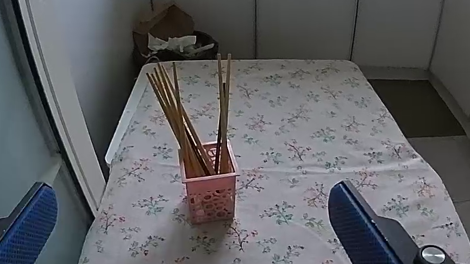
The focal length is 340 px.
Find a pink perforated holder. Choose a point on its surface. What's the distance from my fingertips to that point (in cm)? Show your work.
Where the fingertips would meet: pixel (194, 181), depth ≈ 13.1 cm
Pink perforated holder: pixel (211, 197), depth ≈ 45.7 cm
Ahead = object depth − fingertip depth = 45.7 − 13.1 = 32.6 cm
Right of the fingertips ≈ 2.2 cm
Down from the fingertips ≈ 11.1 cm
Straight-line distance = √(ahead² + right² + down²) = √(32.6² + 2.2² + 11.1²) = 34.5 cm
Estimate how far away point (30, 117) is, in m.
0.39
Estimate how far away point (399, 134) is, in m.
0.60
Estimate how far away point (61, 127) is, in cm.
42.6
